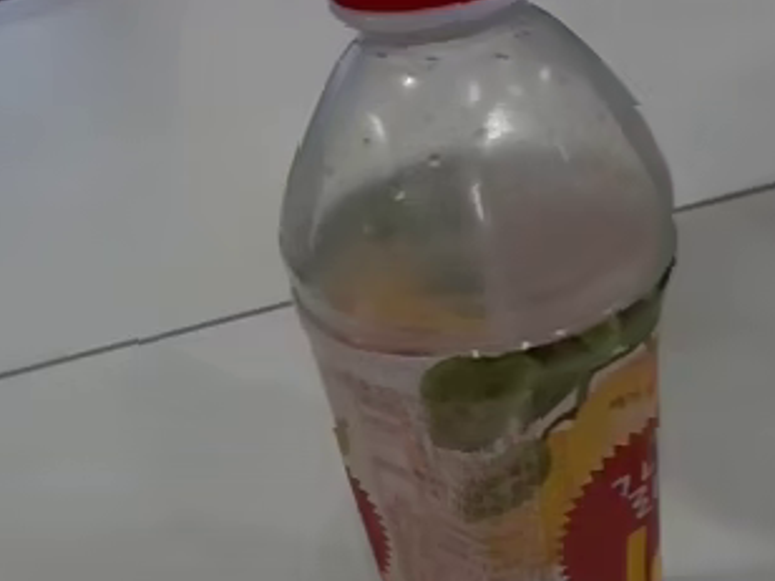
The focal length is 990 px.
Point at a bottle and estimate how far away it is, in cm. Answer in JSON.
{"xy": [476, 252], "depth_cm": 14.8}
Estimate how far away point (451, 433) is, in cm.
16.6
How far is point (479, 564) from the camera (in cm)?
18.6
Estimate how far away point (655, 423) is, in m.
0.183
